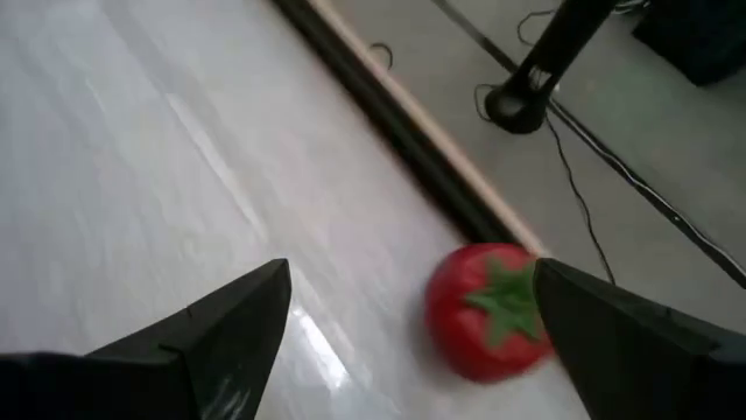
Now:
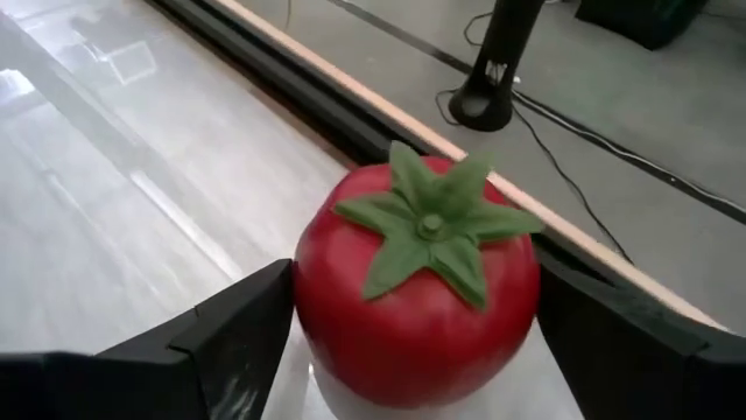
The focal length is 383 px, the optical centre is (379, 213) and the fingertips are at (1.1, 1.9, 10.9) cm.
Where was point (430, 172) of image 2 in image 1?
[509, 269]
